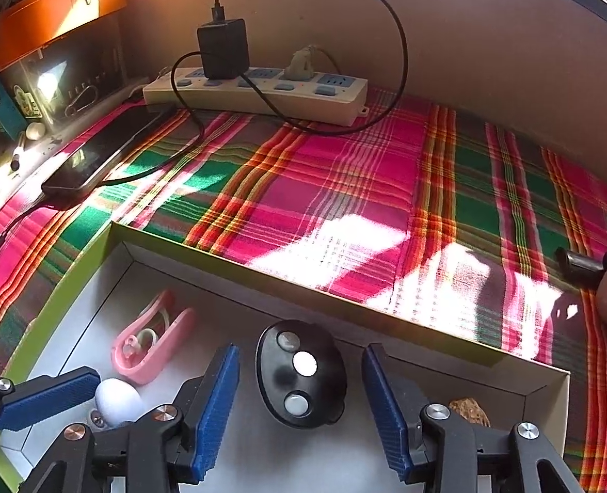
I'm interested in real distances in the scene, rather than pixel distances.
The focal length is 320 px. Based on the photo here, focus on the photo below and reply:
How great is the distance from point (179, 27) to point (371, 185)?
1.263ft

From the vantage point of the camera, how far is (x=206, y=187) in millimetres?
219

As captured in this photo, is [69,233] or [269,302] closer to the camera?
[269,302]

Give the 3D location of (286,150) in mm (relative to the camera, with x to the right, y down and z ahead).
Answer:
(-13, -77, 247)

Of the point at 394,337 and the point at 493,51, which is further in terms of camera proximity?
the point at 493,51

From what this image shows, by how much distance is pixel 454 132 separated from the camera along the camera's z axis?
0.283m

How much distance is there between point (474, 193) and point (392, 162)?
7.0 cm

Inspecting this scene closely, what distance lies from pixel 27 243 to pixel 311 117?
0.911ft

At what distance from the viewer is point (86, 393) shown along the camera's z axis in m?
0.109

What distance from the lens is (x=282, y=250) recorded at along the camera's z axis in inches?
7.14

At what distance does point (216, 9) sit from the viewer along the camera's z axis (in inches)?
10.18

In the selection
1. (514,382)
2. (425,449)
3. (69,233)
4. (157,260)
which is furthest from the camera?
(69,233)

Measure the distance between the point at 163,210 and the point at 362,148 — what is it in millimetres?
162

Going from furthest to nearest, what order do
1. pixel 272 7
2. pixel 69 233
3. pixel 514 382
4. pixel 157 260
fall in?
pixel 272 7, pixel 69 233, pixel 157 260, pixel 514 382

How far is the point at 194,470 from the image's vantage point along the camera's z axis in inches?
2.31

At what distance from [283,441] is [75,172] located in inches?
10.81

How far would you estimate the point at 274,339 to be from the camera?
122 millimetres

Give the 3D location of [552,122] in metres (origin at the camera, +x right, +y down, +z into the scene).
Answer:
(0.295, -0.155, 0.271)

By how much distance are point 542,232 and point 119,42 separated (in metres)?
0.590

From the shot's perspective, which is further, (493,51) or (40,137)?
(40,137)

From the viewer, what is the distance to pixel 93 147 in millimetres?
256

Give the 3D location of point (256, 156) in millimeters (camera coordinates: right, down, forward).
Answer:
(-37, -72, 243)

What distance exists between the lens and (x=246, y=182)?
219 mm
